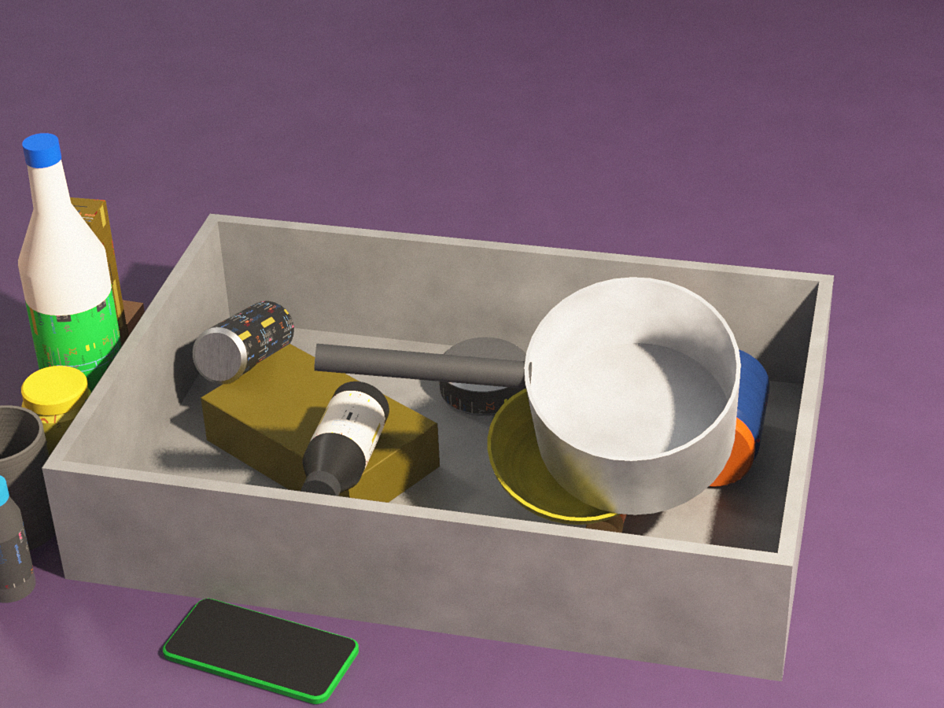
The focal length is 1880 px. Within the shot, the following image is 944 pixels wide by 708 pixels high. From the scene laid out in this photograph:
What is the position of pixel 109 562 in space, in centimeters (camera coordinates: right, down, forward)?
(-30.1, 17.3, 155.9)

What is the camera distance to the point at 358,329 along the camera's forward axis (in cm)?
185.4

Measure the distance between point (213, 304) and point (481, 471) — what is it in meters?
0.34

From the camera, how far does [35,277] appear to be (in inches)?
63.81

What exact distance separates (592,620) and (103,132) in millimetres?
1032

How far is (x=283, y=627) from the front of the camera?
1.52m

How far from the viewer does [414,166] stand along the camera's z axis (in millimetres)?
2133

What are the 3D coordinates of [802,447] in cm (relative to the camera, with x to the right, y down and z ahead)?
(26.5, 7.5, 150.6)

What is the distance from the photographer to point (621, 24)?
2.41m

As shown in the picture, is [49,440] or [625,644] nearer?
[625,644]

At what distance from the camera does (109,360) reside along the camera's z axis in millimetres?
1688

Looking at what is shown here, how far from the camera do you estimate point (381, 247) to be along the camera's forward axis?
5.873ft

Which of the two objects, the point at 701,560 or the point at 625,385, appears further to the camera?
the point at 625,385

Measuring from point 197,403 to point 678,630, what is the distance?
1.812 ft

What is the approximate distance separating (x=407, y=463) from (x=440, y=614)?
0.18 m

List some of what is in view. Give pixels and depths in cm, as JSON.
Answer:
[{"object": "can", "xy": [242, 341], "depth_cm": 170.0}, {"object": "box", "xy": [289, 416], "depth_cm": 167.0}]

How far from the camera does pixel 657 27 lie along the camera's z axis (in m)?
2.40

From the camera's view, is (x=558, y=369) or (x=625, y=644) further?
(x=558, y=369)
